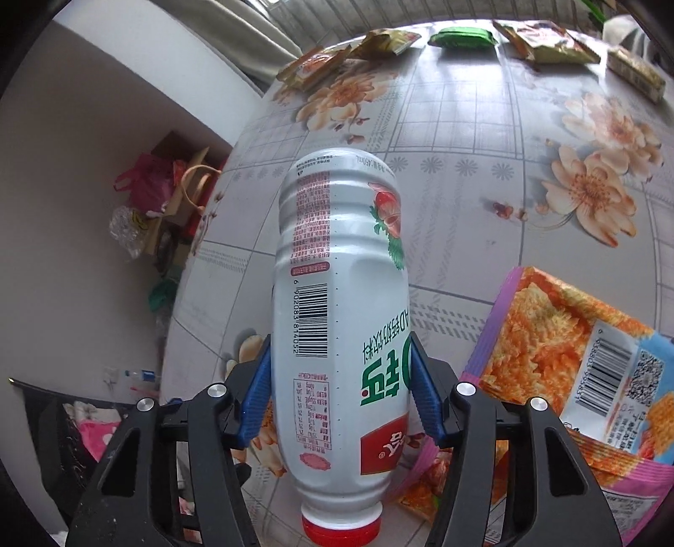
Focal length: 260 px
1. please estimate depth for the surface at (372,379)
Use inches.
roughly 3.3 in
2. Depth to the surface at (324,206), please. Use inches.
roughly 3.8 in
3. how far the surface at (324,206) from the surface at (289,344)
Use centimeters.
roughly 5.3 cm
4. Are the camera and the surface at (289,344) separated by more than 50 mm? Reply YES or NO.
YES
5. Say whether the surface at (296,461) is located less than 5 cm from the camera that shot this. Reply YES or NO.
NO
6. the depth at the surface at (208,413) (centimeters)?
roughly 6.2 cm
